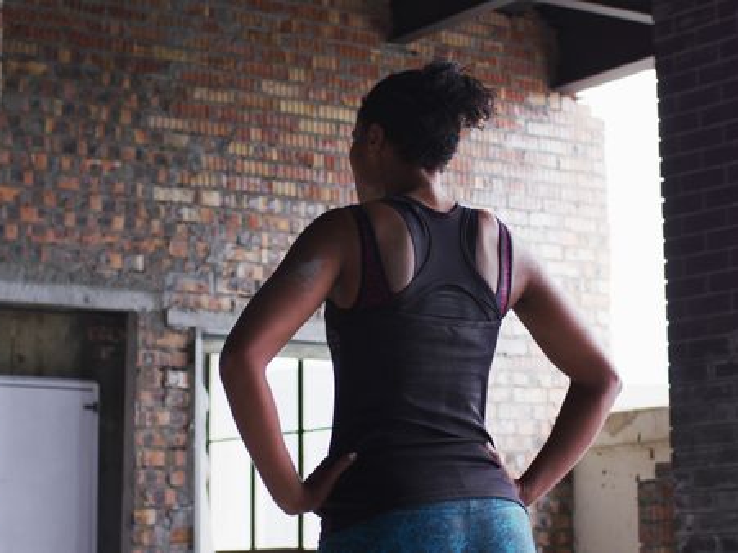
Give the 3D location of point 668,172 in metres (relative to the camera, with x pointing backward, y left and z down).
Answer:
(-5.89, -1.11, -0.39)

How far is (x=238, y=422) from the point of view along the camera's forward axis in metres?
2.31

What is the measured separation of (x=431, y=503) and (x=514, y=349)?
7.27 metres

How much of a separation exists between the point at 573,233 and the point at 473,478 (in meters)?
7.63

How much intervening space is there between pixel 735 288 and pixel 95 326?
12.3 feet

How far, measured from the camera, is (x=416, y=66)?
30.8 ft

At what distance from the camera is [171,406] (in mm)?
8219

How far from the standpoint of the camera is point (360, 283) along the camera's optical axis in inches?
91.8

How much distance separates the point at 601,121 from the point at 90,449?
3995 millimetres

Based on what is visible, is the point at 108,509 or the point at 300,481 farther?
the point at 108,509

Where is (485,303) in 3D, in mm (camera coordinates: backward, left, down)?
(-2402, -175, 41)

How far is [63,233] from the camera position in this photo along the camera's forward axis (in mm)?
8032

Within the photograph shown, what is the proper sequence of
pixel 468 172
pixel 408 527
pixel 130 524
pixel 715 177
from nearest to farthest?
pixel 408 527 → pixel 715 177 → pixel 130 524 → pixel 468 172

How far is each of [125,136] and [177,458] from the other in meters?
1.69

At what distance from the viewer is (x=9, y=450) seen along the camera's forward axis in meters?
7.91

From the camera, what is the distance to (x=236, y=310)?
8.49 metres

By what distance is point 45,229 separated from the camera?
7.99 meters

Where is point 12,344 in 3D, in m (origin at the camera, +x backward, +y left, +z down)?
(-7.99, 1.78, 0.34)

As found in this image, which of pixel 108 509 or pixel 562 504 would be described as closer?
pixel 108 509

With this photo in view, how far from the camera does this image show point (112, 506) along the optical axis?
8.14 metres

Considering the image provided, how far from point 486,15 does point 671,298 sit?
4.29 meters

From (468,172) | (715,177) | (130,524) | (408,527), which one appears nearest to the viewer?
(408,527)
